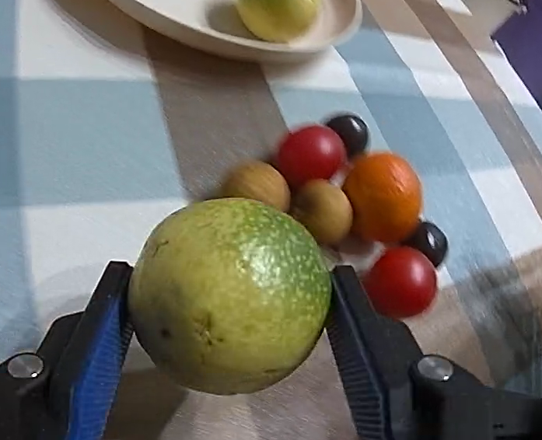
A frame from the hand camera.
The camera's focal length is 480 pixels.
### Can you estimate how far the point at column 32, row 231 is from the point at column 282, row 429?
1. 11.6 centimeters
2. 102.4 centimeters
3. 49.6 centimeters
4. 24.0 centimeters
1.

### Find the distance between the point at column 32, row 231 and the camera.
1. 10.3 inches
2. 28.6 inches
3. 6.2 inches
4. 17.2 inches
3.

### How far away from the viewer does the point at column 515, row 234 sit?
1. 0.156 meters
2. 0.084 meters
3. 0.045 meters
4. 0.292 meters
4.

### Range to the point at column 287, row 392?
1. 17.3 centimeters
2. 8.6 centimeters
1.

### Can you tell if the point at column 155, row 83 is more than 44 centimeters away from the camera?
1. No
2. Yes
1.

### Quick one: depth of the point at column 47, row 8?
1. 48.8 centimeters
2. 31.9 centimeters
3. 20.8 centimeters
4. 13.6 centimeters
3.

